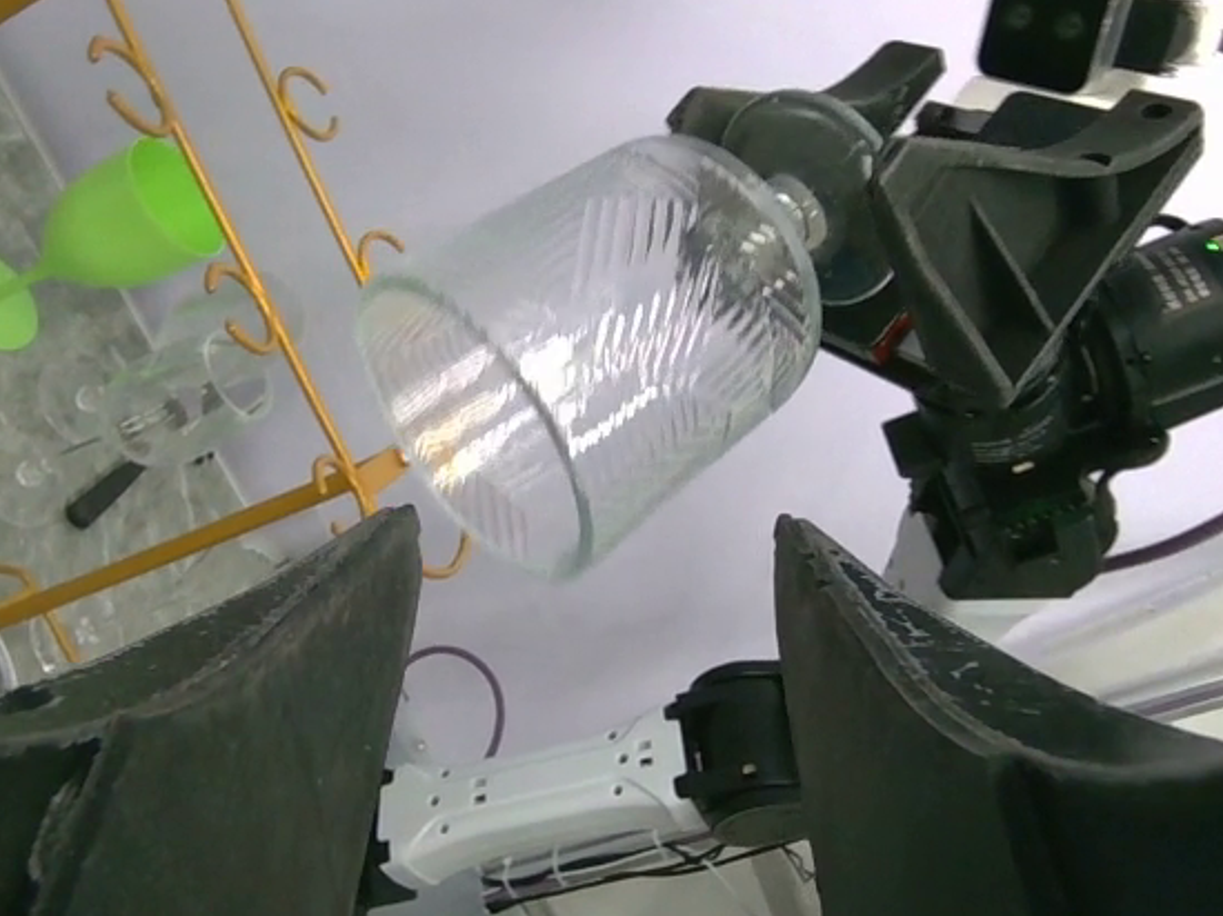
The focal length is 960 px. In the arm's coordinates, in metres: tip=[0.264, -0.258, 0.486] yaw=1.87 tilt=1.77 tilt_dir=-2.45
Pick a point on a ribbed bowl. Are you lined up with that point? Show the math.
Ribbed bowl: pixel (605, 336)
Spot straight below the gripper: left of the picture
Gap right in the picture ~ -0.021 m, after correcting for the viewing angle (in raw pixels, the point is right of the landing spot)
Gap up in the picture ~ 0.020 m
Picture right, in the arm's axes = (cos(yaw), sin(yaw)) = (cos(1.87), sin(1.87)) = (-0.295, 0.956)
Picture up, in the arm's axes = (-sin(yaw), cos(yaw)) = (-0.956, -0.295)
Move = gap right * picture right + gap up * picture up = -0.021 * (-0.295, 0.956) + 0.020 * (-0.956, -0.295) = (-0.013, -0.026) m
Goal = tip + move = (0.264, -0.258) + (-0.013, -0.026) = (0.251, -0.284) m
Distance to move = sqrt((-0.013)**2 + (-0.026)**2) = 0.029 m
Lined up (within 0.02 m)? 0.029 >= 0.02, so no
